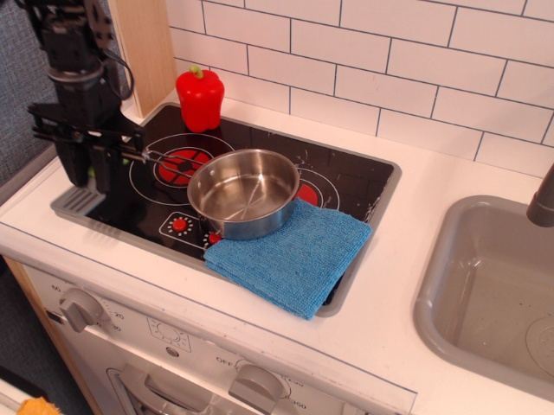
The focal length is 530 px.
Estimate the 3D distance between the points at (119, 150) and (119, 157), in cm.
0.9
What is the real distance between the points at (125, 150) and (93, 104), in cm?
4.4
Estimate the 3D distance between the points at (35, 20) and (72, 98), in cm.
5.9
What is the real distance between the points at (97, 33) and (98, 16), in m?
0.01
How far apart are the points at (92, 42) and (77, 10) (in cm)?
3.0
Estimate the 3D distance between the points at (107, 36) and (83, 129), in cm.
7.4
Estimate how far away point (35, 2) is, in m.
0.37
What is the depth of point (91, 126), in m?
0.41
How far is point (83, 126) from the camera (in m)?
0.42
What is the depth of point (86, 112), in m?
0.41
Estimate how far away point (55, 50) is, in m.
0.38
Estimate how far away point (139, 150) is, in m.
0.43
